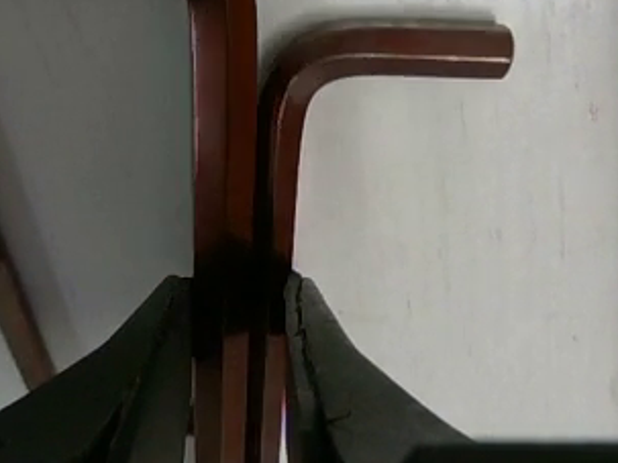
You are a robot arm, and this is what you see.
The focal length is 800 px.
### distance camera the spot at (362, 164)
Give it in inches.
5.7

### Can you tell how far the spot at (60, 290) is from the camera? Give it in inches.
6.1

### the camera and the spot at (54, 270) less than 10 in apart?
Yes.

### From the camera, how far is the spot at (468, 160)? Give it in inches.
5.8

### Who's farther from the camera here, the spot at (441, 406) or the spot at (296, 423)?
spot at (441, 406)

